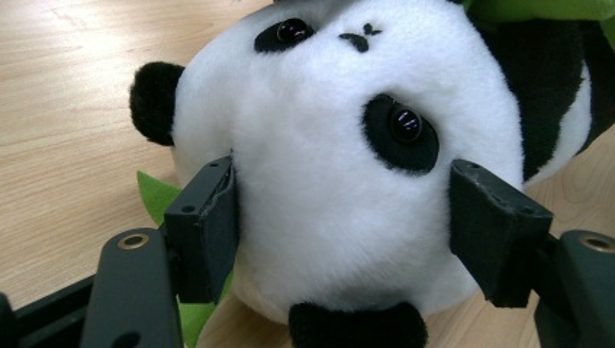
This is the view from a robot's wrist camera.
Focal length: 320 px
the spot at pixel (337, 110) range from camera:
9 cm
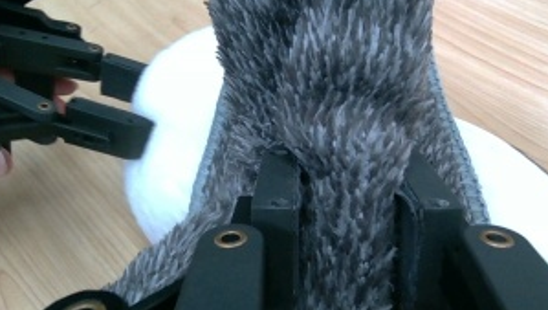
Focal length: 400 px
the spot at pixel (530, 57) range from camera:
27 cm
